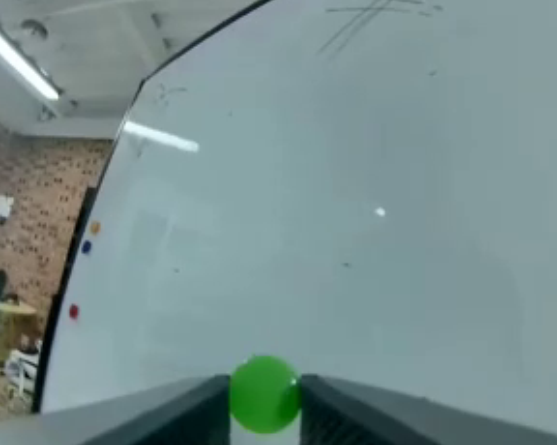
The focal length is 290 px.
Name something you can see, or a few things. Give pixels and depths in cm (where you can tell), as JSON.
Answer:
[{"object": "small green magnet", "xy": [265, 397]}, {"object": "whiteboard", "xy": [523, 165], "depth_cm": 15.7}]

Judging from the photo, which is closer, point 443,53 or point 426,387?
point 426,387

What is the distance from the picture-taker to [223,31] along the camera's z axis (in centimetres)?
49.2

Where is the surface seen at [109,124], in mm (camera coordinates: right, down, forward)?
(-1799, -1053, 2777)

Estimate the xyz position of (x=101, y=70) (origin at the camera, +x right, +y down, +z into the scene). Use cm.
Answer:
(-166.5, -145.0, 233.7)

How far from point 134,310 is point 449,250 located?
1.168ft

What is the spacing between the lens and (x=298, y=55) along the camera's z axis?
32.7 centimetres

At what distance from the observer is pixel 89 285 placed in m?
0.460

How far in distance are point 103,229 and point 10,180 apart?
3624 millimetres

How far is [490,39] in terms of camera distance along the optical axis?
19.3cm

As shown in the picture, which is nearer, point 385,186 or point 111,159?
point 385,186

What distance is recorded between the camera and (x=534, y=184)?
15.0cm

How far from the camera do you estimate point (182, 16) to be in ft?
5.732

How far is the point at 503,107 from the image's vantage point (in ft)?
0.571

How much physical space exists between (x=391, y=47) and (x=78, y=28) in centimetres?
269.9

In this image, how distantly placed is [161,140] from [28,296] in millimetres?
3094

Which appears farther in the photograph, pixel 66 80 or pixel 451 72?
pixel 66 80

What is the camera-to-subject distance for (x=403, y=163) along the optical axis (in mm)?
207
